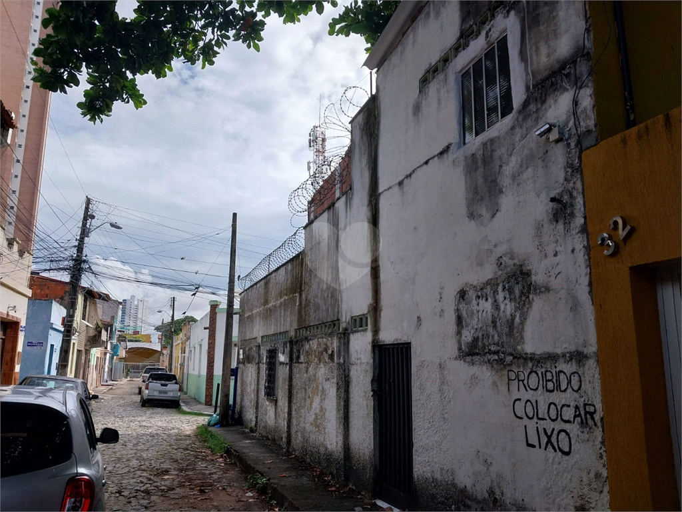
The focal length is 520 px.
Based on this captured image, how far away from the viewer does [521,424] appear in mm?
4137

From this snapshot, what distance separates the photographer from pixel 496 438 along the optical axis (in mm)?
4406

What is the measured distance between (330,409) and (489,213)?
4.73 metres

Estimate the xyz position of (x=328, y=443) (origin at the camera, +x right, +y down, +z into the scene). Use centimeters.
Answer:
(-20, 293, 815)

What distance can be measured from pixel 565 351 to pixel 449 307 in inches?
63.7

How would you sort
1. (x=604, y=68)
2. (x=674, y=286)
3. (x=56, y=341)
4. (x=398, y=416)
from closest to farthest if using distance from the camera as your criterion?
(x=674, y=286) < (x=604, y=68) < (x=398, y=416) < (x=56, y=341)

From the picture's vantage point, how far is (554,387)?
384 centimetres

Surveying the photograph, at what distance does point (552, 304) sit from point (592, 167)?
1044 mm

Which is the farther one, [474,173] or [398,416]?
[398,416]

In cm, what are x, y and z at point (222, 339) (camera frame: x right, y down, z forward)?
(-603, 424, 2642)

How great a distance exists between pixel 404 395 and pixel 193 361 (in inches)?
1201

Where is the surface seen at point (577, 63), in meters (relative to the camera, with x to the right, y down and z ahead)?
(1.77, -1.44, 3.91)

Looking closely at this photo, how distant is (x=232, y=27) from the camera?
604 cm

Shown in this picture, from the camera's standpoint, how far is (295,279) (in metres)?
11.0

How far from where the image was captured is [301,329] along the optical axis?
10.2 metres

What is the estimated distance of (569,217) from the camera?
12.6 feet

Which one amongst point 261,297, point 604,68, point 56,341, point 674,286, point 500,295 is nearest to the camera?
point 674,286

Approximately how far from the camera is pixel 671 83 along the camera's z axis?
4023 millimetres

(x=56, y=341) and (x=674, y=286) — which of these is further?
(x=56, y=341)

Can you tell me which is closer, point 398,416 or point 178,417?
point 398,416

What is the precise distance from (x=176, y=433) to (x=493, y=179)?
41.0 feet

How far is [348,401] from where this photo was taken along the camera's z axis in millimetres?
7605

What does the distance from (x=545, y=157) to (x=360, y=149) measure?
420 cm
